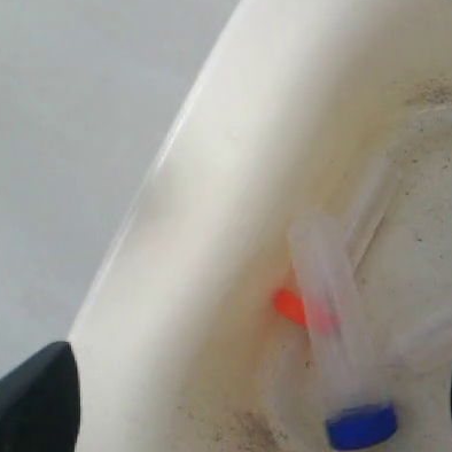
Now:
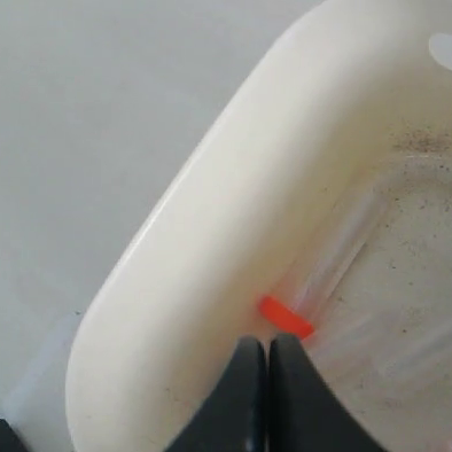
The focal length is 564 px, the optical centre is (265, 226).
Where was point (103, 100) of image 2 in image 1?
[89, 94]
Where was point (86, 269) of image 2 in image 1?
[92, 277]
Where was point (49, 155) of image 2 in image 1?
[42, 161]
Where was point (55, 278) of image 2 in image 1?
[62, 290]
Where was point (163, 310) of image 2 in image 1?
[159, 322]
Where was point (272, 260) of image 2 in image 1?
[281, 249]
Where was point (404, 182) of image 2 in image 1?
[420, 141]
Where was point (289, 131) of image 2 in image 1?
[277, 100]
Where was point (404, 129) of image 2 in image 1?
[413, 80]
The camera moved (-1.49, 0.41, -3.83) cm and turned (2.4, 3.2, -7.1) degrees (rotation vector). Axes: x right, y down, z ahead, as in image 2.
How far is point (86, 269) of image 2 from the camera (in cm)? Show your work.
In image 1: (92, 277)
Lens distortion: small
Without the rotation = (92, 277) rotated by (-2.4, -3.2, 7.1) degrees = (50, 278)
Shift in x = 50 - 86 = -36 px
Pixels from centre = 50 - 265 = -215 px
Depth = (focal length * move right - pixels from centre * move ahead) / shift = (564 * (-1.49) - (-215) * (-3.83)) / (-36) = (-840.36 - 823.45) / (-36) = -1663.81 / (-36) = 46.2 cm
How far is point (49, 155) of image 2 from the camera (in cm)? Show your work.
In image 1: (42, 161)
Lens distortion: small
Without the rotation = (42, 161) rotated by (-2.4, -3.2, 7.1) degrees = (15, 154)
Shift in x = 15 - 49 = -34 px
Pixels from centre = 15 - 265 = -250 px
Depth = (focal length * move right - pixels from centre * move ahead) / shift = (564 * (-1.49) - (-250) * (-3.83)) / (-34) = (-840.36 - 957.5) / (-34) = -1797.86 / (-34) = 52.9 cm
